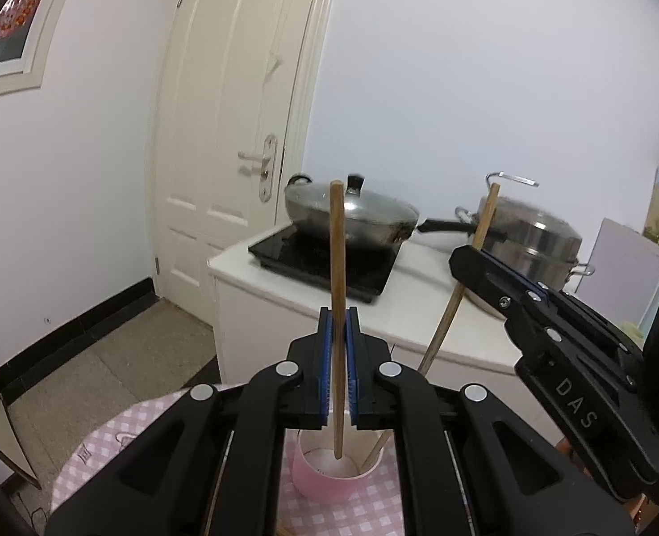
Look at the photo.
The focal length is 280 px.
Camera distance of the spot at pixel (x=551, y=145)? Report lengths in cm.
Approximately 57.8cm
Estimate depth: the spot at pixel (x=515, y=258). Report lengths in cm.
Approximately 46.0cm
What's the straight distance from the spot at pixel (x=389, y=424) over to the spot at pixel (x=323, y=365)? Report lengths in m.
Approximately 0.028m
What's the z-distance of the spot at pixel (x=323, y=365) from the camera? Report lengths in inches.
Approximately 3.4in
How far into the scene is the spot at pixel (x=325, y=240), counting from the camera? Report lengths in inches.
Approximately 22.6in
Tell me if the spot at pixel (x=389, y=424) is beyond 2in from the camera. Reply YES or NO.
YES
